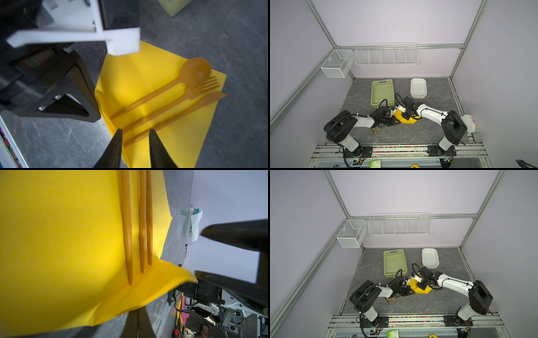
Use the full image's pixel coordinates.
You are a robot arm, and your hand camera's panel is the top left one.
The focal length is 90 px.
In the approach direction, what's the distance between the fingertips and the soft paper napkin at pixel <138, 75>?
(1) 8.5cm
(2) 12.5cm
(1) 8.5cm
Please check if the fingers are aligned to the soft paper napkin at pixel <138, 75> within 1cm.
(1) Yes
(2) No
(2) No
